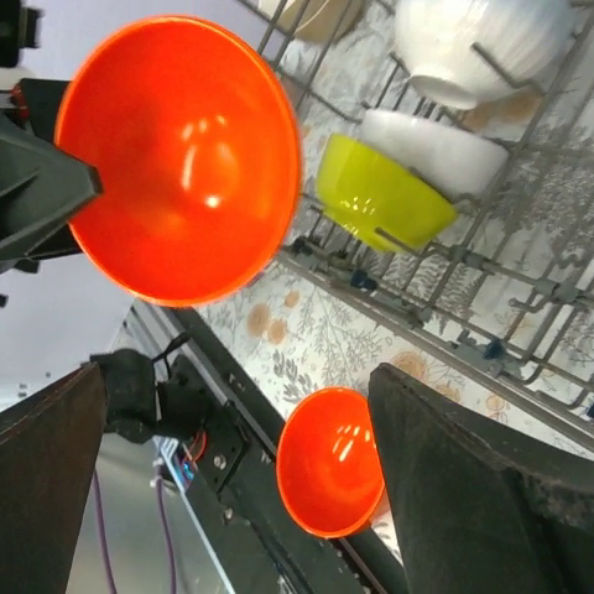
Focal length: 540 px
(1) In the camera's frame, what displacement brings the orange bowl @ [177, 118] to where the white bowl @ [520, 30] is? Give left/right, up/down and forward/back. Measure in cm. Positive means right and up and forward.
Solution: (+20.5, +9.0, +9.6)
(2) Where the yellow-green bowl @ [374, 197] is the reference, is the white bowl @ [520, 30] right or left of it in the photo?
Solution: right
(3) The direction from the white bowl @ [520, 30] to the yellow-green bowl @ [374, 197] in the image: down or up?
Solution: down
(4) With respect to the camera, is the yellow-green bowl @ [374, 197] moved farther or closer when it's brought to the orange bowl @ [177, 118]?
Solution: closer
